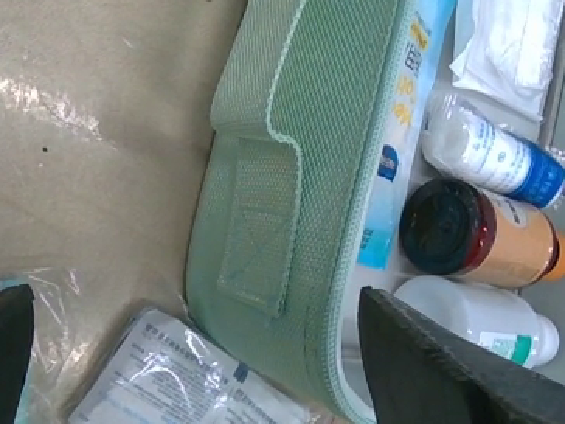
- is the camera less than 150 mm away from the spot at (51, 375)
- No.
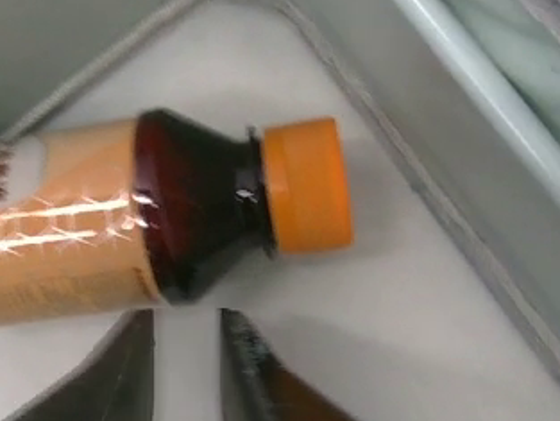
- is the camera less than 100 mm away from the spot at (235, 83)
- No.
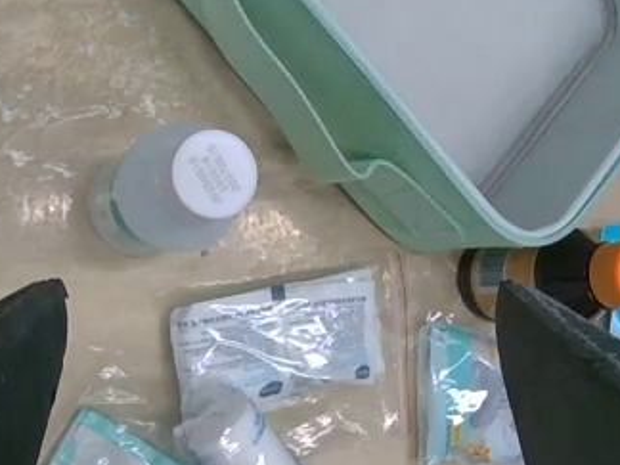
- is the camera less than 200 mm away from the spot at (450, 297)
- No.
